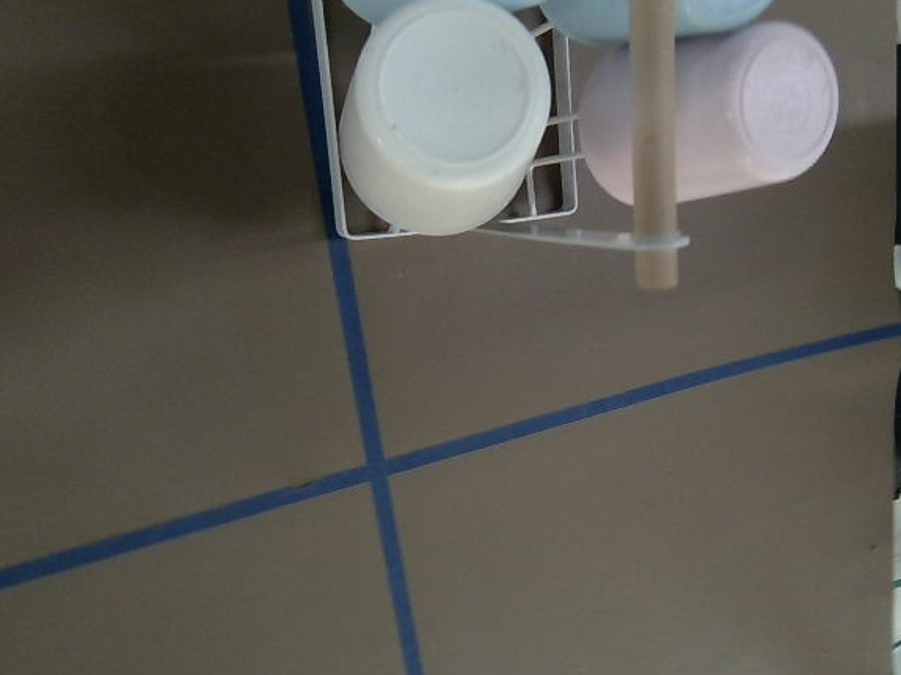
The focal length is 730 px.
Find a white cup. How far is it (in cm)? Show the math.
Pixel: (446, 105)
Opposite edges: (399, 227), (488, 4)
Size in the image = √((488 - 399)² + (227 - 4)²) = 240 px
True size ≈ 7.2 cm
Distance = focal length × true size / size in the image = 730 × 7.2 / 240 = 21.9 cm
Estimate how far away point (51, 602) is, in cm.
33.7
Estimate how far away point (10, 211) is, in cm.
30.4
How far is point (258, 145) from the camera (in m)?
0.340
